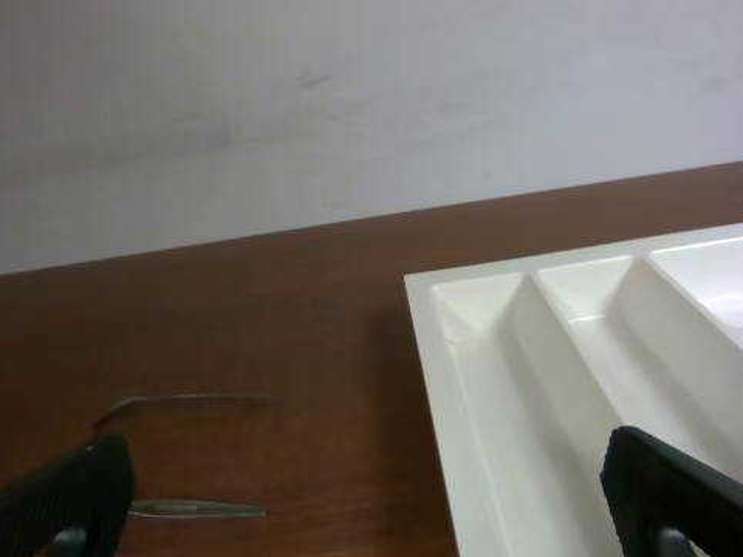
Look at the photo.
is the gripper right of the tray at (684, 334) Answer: No.
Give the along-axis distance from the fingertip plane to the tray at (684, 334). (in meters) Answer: Around 0.212 m to go.
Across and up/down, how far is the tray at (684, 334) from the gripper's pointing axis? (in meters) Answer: The gripper should go 0.208 m to the right and 0.107 m down.
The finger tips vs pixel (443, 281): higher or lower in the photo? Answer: The finger tips are lower in the photo.
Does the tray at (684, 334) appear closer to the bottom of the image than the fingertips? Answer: No.
